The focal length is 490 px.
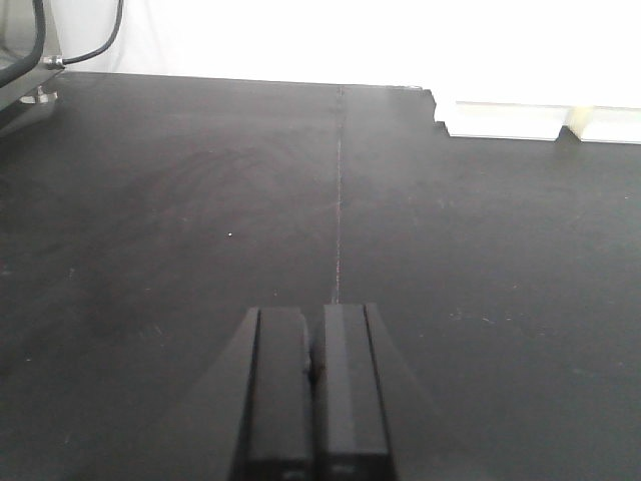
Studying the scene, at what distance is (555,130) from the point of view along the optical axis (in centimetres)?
59.5

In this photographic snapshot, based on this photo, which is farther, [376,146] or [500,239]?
[376,146]

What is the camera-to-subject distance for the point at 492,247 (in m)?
0.411

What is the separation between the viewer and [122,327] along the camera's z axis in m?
0.323

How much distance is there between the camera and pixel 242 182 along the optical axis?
496 mm

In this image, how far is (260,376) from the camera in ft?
0.289

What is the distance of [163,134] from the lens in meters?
0.594

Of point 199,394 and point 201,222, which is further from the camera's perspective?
point 201,222

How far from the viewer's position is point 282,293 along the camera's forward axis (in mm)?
355

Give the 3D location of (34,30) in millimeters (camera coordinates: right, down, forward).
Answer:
(-352, -241, 632)

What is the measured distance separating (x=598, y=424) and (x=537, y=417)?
32 mm

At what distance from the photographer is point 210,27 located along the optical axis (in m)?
0.759

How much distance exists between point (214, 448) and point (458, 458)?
32 mm

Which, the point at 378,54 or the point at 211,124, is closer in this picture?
the point at 211,124

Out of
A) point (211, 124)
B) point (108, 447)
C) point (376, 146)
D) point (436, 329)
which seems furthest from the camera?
point (211, 124)

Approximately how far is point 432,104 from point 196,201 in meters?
0.401

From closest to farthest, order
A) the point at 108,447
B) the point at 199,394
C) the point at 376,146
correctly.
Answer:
the point at 199,394 < the point at 108,447 < the point at 376,146

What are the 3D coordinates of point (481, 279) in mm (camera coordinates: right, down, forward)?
(129, 45, 375)

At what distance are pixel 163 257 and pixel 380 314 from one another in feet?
0.569

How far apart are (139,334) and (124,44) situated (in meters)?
0.605

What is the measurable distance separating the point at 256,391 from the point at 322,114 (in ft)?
1.985

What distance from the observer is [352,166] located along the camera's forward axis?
1.743ft

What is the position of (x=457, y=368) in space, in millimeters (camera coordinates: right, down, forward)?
(89, 90, 301)
